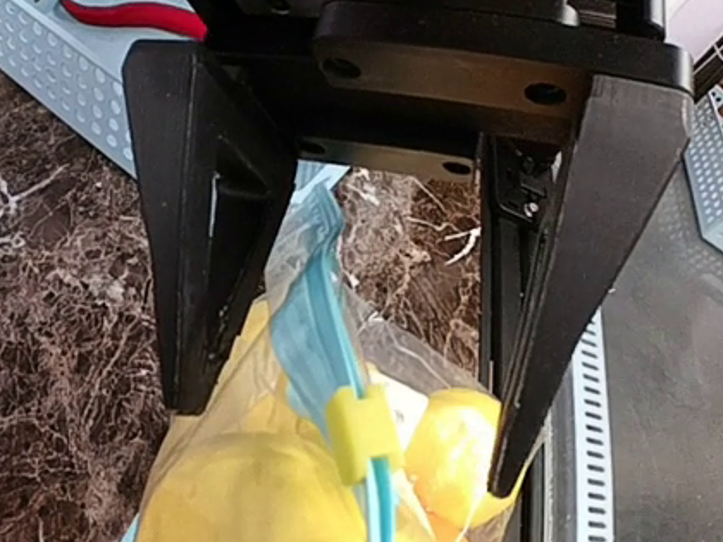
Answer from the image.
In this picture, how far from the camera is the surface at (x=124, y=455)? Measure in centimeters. 28.0
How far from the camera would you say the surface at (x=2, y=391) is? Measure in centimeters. 26.5
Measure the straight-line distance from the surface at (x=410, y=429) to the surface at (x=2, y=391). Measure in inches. 8.3
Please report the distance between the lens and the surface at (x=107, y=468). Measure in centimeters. 27.3
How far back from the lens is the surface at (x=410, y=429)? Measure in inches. 10.8
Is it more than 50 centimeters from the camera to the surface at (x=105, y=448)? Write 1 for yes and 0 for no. 0
